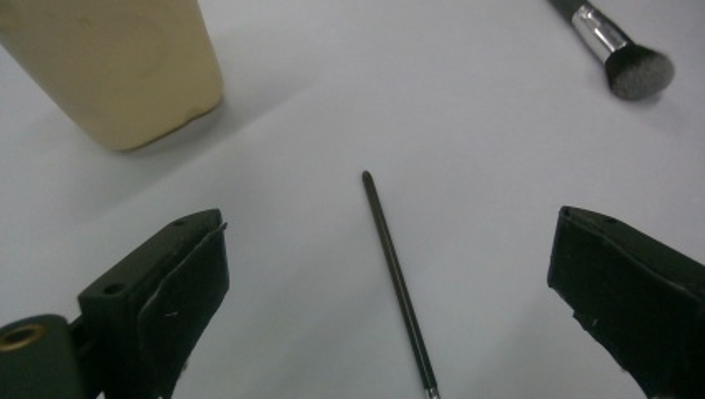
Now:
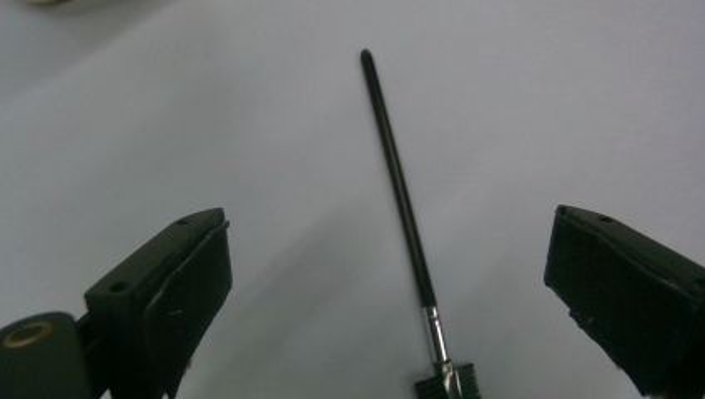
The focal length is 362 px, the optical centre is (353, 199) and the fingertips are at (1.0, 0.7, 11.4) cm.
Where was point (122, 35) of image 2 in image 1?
[179, 168]
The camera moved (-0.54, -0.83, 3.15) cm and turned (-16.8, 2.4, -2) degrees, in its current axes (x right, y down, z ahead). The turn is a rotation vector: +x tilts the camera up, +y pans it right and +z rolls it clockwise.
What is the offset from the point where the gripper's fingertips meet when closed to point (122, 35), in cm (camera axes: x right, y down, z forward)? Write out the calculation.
Match in image 1: (179, 168)
Lens distortion: small
Corrected for the turn = (179, 168) rotated by (16.8, -2.4, 2) degrees = (149, 46)
Parallax in x = 149 − 122 = 27 px
Pixels from centre = 149 − 353 = -204 px
Depth = (focal length × move right − pixels from centre × move ahead) / parallax = (362 × (-0.54) − (-204) × 3.15) / 27 = (-195.48 − (-642.6)) / 27 = 447.12 / 27 = 16.6 cm
Right of the camera = (x − centre x) × depth / focal length = (122 − 353) × 16.6 / 362 = -10.6 cm
Down from the camera = (y − centre y) × depth / focal length = (35 − 199) × 16.6 / 362 = -7.5 cm
From the fingertips = (right, down, depth) − fingertips = (-10.6, -7.5, 16.6) − (1.0, 0.7, 11.4) = (-11.6, -8.2, 5.2) cm
Would the fingertips close on that exact spot? no
